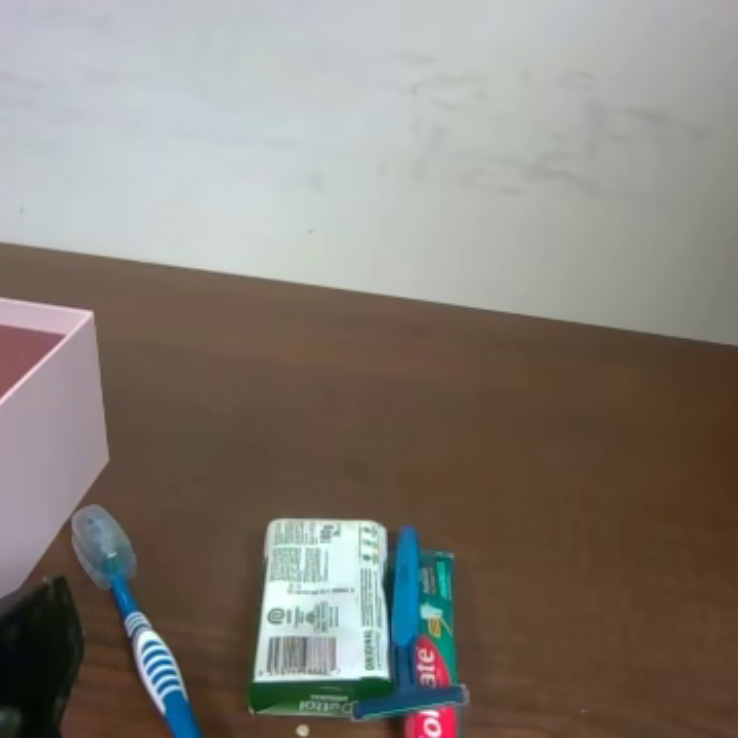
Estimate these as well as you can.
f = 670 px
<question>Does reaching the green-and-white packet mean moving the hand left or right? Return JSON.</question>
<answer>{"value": "left"}</answer>
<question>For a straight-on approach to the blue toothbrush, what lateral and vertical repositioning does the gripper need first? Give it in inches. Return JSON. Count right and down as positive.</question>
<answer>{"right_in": -4, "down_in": 5}</answer>
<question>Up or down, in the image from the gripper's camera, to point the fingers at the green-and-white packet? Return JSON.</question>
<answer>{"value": "down"}</answer>
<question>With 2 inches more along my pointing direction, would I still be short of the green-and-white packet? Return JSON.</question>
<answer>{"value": true}</answer>
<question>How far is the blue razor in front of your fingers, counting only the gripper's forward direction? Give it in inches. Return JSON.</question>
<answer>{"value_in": 6}</answer>
